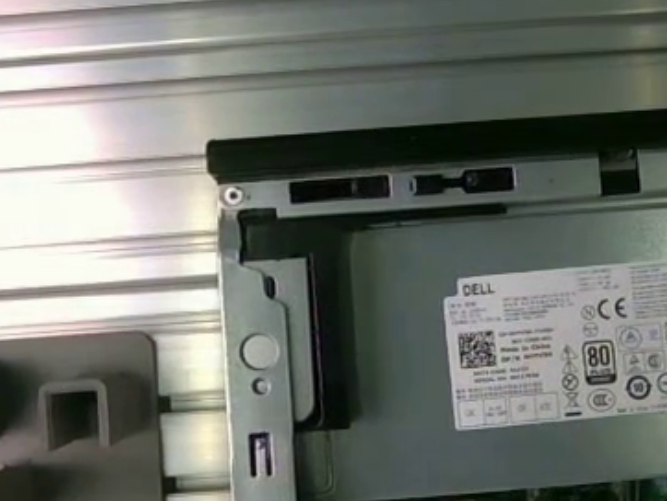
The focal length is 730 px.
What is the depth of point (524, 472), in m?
0.203
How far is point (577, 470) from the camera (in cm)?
20.3
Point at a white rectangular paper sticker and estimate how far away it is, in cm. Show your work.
Location: (614, 339)
Endpoints: (580, 267), (593, 418)
Size in pixels = √((593 − 580)² + (418 − 267)²) = 152 px
Physical size ≈ 4.2 cm
Distance from the camera = focal length × physical size ÷ size in pixels = 730 × 4.2 ÷ 152 = 20.2 cm
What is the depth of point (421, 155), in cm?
19.6
